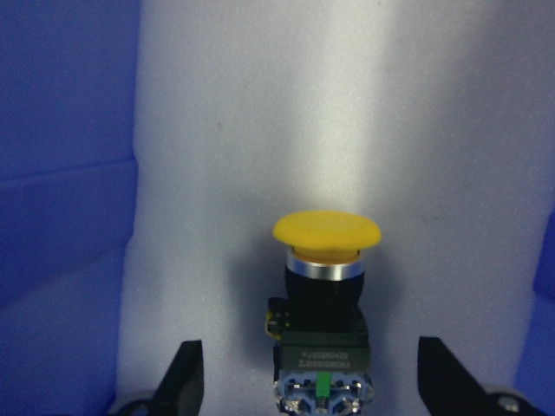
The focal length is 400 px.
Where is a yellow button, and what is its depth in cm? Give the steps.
Position in the image: (321, 236)
Edges: (274, 236), (380, 236)
Apparent size = 380 − 274 = 106 px
Real size ≈ 3.9 cm
Depth = focal length × real size / apparent size = 400 × 3.9 / 106 = 14.7 cm
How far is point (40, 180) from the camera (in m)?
0.106
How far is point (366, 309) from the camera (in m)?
0.173
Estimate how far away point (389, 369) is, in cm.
17.7
